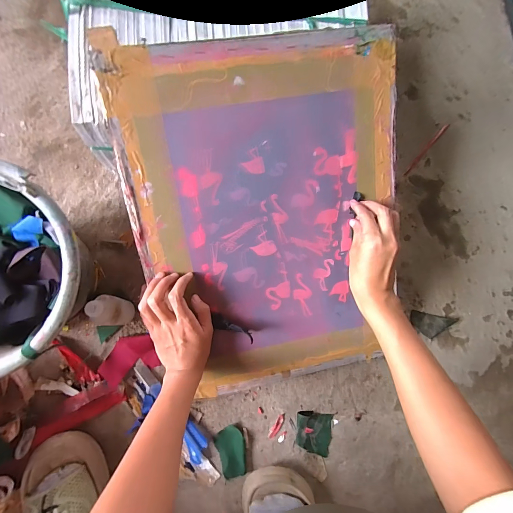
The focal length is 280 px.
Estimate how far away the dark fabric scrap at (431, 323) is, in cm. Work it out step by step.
Edges: (409, 313), (457, 322)
True span ~ 8.5 cm
Apparent span = sqrt((457 - 409)**2 + (322 - 313)**2) = 49 px
Distance = focal length * true span / apparent span = 280 * 8.5 / 49 = 48.6 cm
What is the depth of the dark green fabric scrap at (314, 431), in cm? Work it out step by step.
Edges: (314, 411), (314, 454)
True span ~ 6.9 cm
Apparent span = 454 - 411 = 43 px
Distance = focal length * true span / apparent span = 280 * 6.9 / 43 = 44.9 cm
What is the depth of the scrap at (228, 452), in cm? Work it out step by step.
Edges: (225, 426), (240, 476)
True span ~ 8.0 cm
Apparent span = sqrt((240 - 225)**2 + (476 - 426)**2) = 52 px
Distance = focal length * true span / apparent span = 280 * 8.0 / 52 = 43.1 cm
